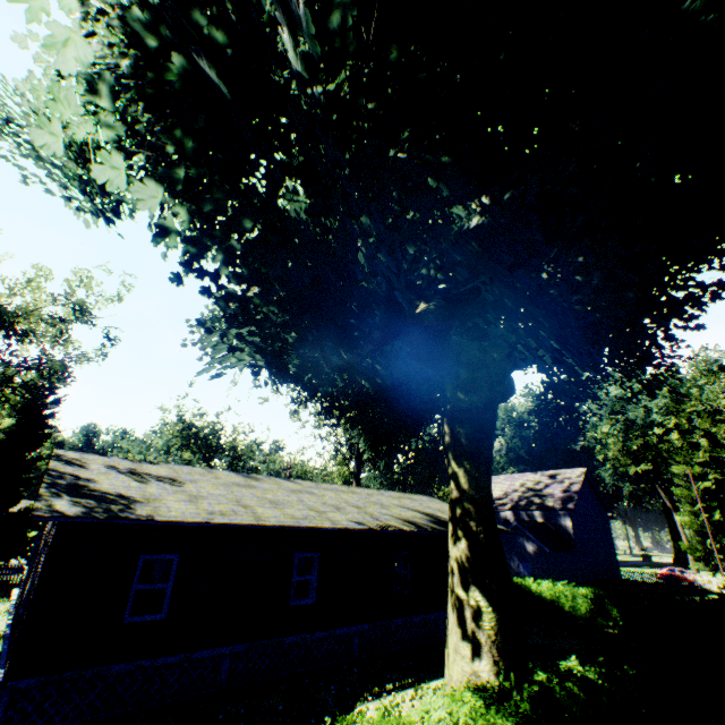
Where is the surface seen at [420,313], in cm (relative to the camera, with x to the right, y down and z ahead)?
(142, -120, 882)

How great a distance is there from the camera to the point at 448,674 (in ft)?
30.6

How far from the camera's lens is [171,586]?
34.3 feet

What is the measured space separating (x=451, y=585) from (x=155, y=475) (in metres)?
11.0

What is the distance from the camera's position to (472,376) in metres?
12.0

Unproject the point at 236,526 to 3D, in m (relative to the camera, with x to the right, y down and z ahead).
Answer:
(-3.81, 4.94, 10.93)

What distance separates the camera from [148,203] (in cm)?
588

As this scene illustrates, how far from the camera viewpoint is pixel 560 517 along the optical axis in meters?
35.5

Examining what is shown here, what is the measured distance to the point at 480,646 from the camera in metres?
8.68

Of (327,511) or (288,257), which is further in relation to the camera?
(327,511)

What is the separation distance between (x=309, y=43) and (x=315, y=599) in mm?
15129

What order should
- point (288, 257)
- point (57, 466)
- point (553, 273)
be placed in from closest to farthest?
point (288, 257) → point (553, 273) → point (57, 466)

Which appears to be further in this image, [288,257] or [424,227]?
[424,227]

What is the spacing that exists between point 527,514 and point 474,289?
37.0 metres

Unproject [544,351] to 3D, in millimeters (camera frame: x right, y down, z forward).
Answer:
(4040, -239, 8055)

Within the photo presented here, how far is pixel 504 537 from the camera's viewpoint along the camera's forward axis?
112ft

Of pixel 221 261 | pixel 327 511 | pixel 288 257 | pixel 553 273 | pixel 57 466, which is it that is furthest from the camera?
pixel 327 511

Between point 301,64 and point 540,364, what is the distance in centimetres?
683

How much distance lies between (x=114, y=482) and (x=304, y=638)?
26.8 feet

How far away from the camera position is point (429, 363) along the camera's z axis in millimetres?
12375

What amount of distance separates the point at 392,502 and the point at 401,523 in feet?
14.2

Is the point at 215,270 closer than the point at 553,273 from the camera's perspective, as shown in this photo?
No

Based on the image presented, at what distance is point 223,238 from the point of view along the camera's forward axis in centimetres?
664
